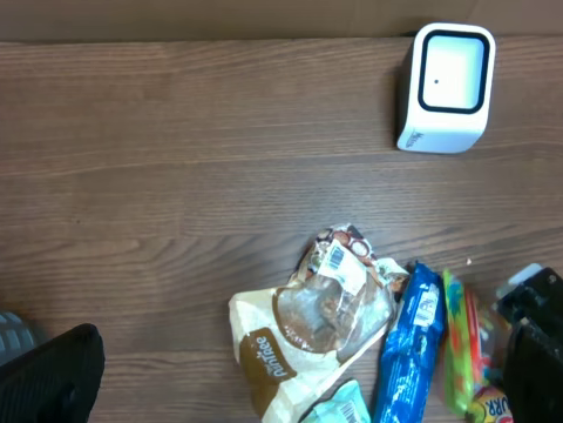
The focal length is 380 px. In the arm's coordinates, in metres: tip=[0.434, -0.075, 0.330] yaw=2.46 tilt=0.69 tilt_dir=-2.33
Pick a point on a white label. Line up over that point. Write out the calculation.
White label: at (341, 268)
Going straight down, the gripper lands at: (279, 313)
Offset right in the picture ≈ 0.065 m
Offset up in the picture ≈ 0.047 m
Picture right, in the arm's axes = (cos(yaw), sin(yaw)) = (cos(2.46), sin(2.46)) = (-0.777, 0.630)
Picture up, in the arm's axes = (-sin(yaw), cos(yaw)) = (-0.630, -0.777)
Move = offset right · picture right + offset up · picture up = 0.065 · (-0.777, 0.630) + 0.047 · (-0.630, -0.777) = (-0.080, 0.004) m
New position = tip + move = (0.434, -0.075) + (-0.080, 0.004) = (0.354, -0.071) m
Length of the move = √((-0.080)² + 0.004²) = 0.080 m
Lined up already (within 0.02 m)? 0.080 ≥ 0.02, so no
